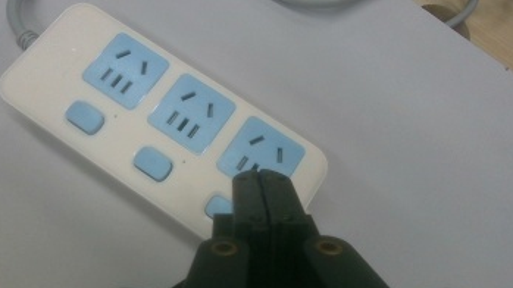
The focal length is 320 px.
Is there more horizontal room between the power strip and the left edge of the photo than between it and the right edge?
=> No.
After a left-right mirror of this image, would the blue rocker switch sit in the left or right half?
=> Right.
